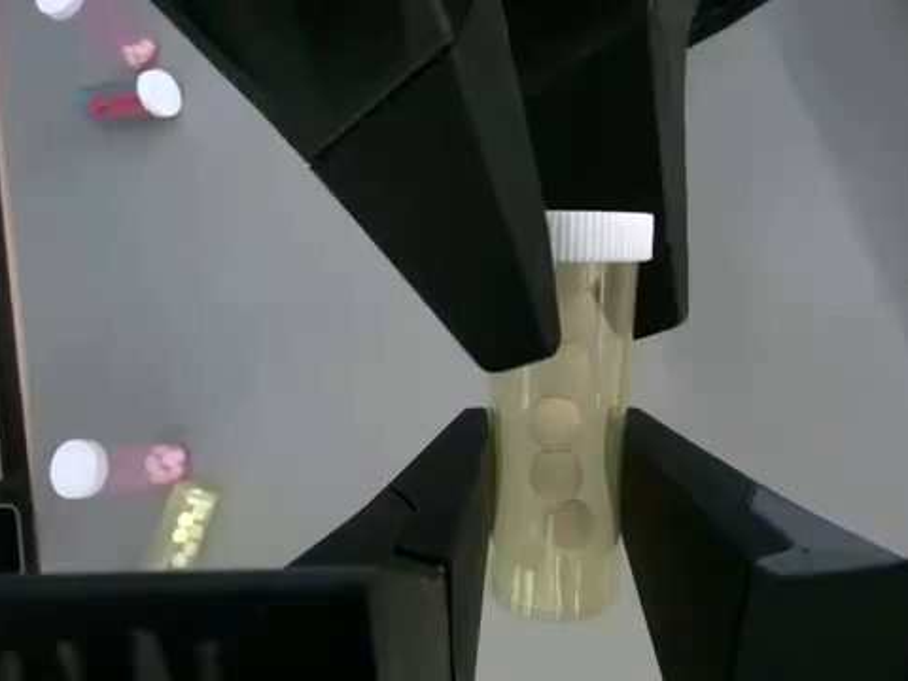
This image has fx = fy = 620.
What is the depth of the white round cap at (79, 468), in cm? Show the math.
Physical span ≈ 2.6 cm
Edges: (79, 439), (79, 498)
Span in the image = 498 - 439 = 59 px
Distance from the camera = focal length * physical span / span in the image = 620 * 2.6 / 59 = 27.3 cm
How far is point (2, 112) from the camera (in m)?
0.411
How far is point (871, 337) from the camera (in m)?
0.263
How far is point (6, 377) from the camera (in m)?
0.374
